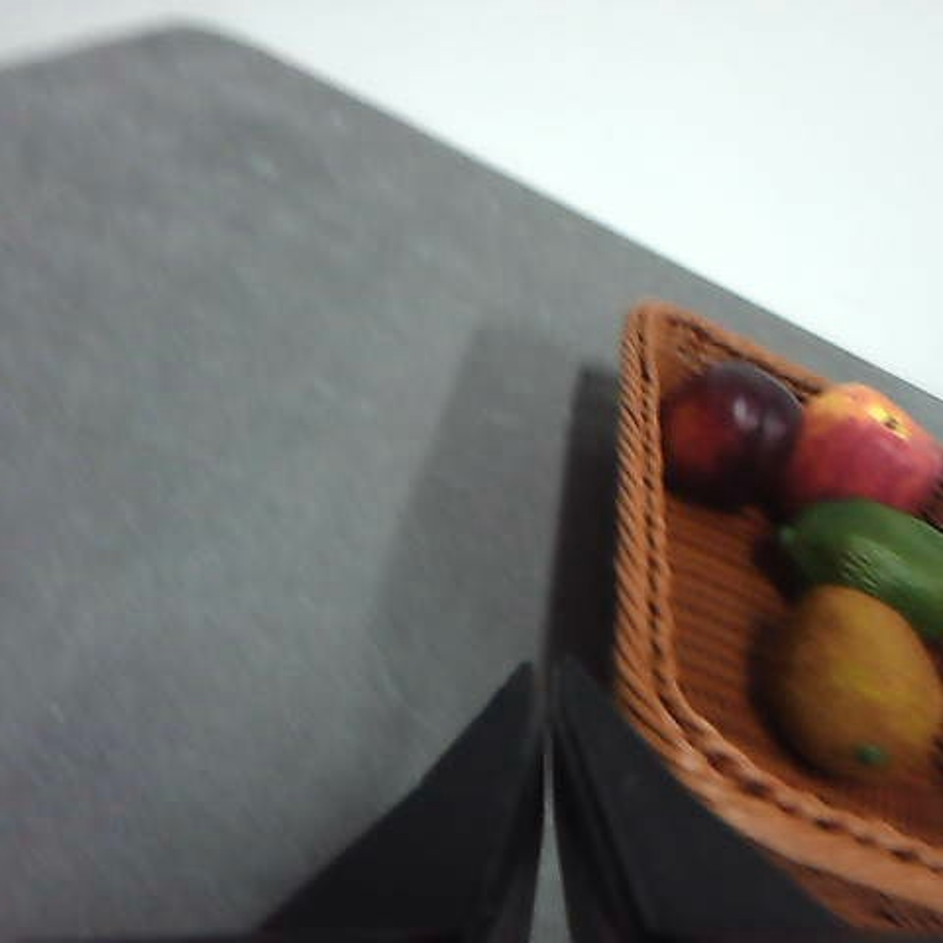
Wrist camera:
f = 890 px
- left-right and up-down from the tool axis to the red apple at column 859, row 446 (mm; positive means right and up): 134, -55
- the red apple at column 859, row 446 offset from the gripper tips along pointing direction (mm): 263
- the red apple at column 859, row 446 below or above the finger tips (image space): above
